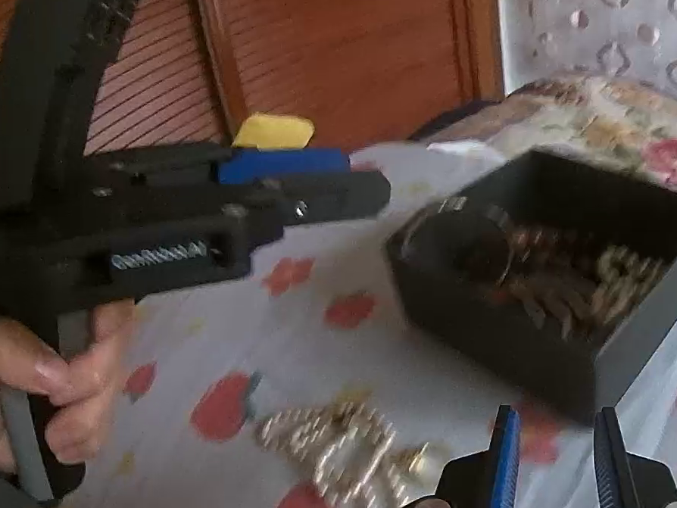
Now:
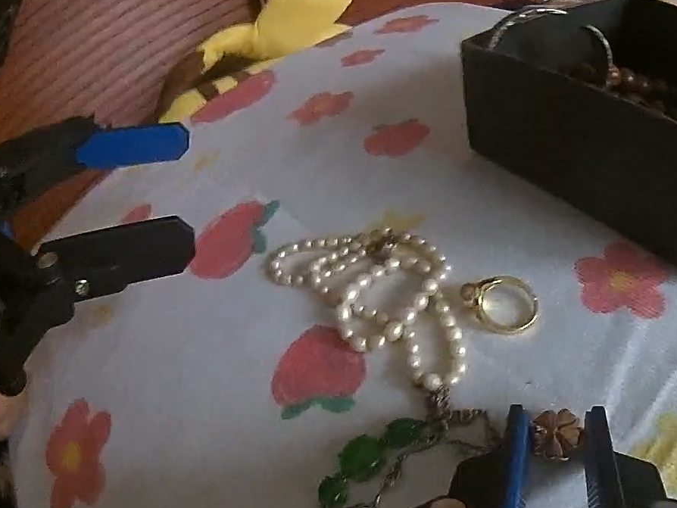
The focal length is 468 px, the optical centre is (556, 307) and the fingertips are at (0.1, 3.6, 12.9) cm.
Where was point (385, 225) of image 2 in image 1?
[344, 399]
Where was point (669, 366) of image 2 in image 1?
[559, 504]
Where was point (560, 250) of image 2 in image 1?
[476, 413]
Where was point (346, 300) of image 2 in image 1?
[319, 466]
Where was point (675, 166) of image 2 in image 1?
[546, 353]
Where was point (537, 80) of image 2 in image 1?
[438, 287]
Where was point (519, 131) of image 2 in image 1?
[436, 316]
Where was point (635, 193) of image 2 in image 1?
[527, 367]
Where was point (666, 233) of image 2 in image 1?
[561, 389]
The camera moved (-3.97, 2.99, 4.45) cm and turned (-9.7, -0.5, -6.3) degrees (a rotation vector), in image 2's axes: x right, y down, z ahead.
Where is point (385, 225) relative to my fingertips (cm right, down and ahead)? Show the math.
In image 1: (344, 399)
Lens distortion: too large to triangulate
Depth by eye ≈ 18.0 cm
Right of the camera ≈ -7.0 cm
Down from the camera ≈ -3.3 cm
From the fingertips = (right, down, depth) - fingertips = (-7.0, -3.3, 18.0) - (0.1, 3.6, 12.9) = (-7.1, -6.9, 5.1) cm
Is that point where the fingertips would close? no
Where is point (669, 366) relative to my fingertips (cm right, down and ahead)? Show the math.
In image 1: (559, 504)
Lens distortion: small
Without the rotation = (559, 504) rotated by (9.7, 0.5, 6.3) degrees = (547, 416)
Parallax in x = 547 - 669 = -122 px
Pixels from centre = 547 - 556 = -9 px
Depth = (focal length * move right - pixels from centre * move ahead) / parallax = (468 * (-3.97) - (-9) * 4.45) / (-122) = (-1857.96 - (-40.05)) / (-122) = -1817.91 / (-122) = 14.9 cm
Right of the camera = (x - centre x) * depth / focal length = (669 - 556) * 14.9 / 468 = 3.6 cm
Down from the camera = (y - centre y) * depth / focal length = (366 - 307) * 14.9 / 468 = 1.9 cm
From the fingertips = (right, down, depth) - fingertips = (3.6, 1.9, 14.9) - (0.1, 3.6, 12.9) = (3.5, -1.7, 2.0) cm
Is that point where the fingertips would close? no
